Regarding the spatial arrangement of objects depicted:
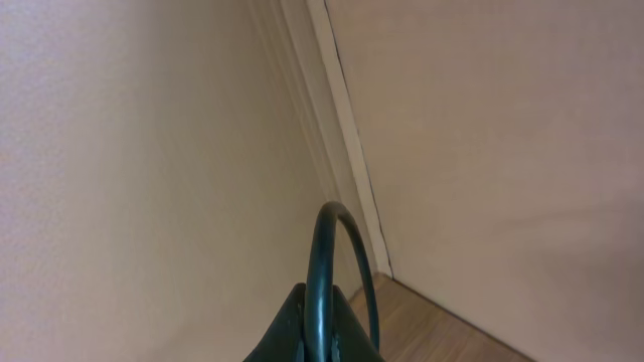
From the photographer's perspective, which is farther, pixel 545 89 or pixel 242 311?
pixel 242 311

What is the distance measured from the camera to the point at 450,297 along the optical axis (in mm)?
450

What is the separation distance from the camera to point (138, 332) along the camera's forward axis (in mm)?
342

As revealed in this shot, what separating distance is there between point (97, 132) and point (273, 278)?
27.2 centimetres

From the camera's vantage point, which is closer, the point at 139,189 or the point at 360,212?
the point at 139,189

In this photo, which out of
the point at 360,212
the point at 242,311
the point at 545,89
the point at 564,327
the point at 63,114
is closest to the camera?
the point at 545,89

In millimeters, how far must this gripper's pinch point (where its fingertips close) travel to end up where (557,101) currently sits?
229

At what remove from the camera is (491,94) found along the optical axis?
25.5 centimetres

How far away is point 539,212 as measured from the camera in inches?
10.91

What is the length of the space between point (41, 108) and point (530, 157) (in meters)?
0.38

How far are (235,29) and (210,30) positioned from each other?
26mm

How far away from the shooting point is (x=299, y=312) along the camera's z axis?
0.240 feet

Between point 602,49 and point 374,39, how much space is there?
17.4cm

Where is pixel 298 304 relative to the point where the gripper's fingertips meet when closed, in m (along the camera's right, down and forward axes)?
(-0.005, -0.005, -0.018)

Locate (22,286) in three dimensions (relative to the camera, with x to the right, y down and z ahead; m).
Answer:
(-0.246, 0.088, 0.269)

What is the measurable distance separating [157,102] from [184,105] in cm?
2.4

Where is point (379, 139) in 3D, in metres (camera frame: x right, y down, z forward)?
(0.072, -0.048, 0.383)

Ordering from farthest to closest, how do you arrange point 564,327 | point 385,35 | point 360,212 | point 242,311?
point 360,212 → point 242,311 → point 564,327 → point 385,35

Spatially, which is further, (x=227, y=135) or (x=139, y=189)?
(x=227, y=135)

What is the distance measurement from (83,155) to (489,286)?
16.98 inches

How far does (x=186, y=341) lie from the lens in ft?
1.25

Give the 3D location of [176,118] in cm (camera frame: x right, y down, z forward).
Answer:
(-13.5, -5.9, 31.0)

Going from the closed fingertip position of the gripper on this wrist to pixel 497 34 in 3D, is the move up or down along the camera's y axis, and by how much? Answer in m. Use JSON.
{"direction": "up", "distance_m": 0.138}

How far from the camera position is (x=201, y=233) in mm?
358

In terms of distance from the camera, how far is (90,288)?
30.1 cm

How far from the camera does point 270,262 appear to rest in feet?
1.42

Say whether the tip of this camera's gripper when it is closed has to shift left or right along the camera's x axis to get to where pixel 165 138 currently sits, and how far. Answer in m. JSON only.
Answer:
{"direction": "left", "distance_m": 0.145}
